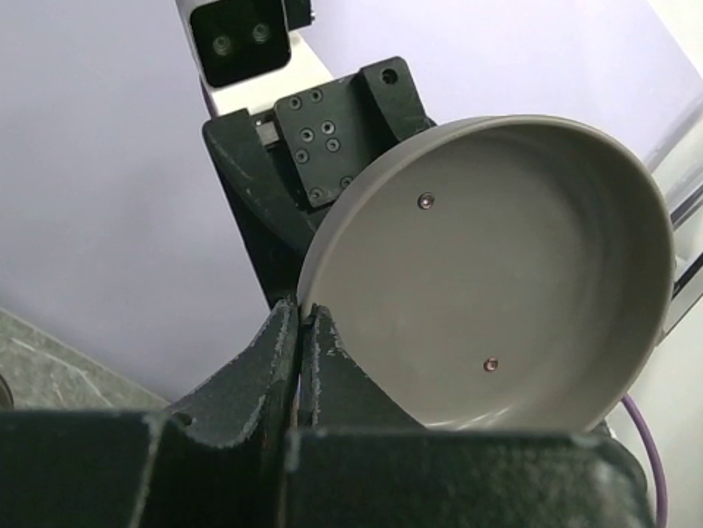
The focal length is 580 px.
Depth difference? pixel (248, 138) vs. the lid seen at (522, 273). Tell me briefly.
Pixel (248, 138) is 5.4 cm farther back.
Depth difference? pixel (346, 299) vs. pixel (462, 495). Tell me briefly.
Pixel (346, 299) is 12.9 cm farther back.
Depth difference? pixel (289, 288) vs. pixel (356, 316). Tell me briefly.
Pixel (289, 288) is 7.4 cm farther back.
